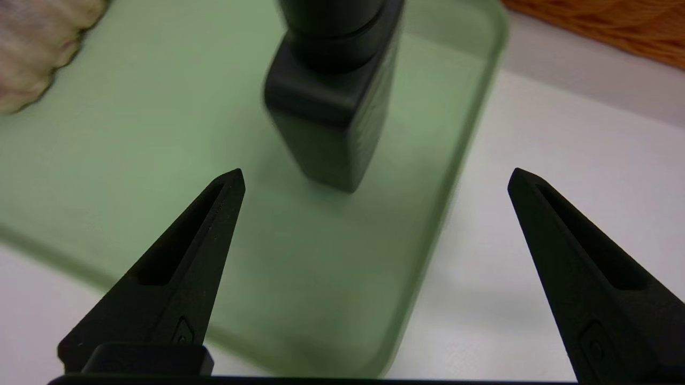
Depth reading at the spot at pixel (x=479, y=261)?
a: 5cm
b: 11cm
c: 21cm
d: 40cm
c

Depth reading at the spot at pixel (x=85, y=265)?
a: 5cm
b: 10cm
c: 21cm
c

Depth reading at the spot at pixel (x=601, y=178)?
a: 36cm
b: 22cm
b

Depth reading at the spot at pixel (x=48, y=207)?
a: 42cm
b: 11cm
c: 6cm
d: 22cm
d

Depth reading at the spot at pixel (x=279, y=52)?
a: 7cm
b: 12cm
b

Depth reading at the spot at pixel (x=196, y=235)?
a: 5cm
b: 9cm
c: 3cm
b

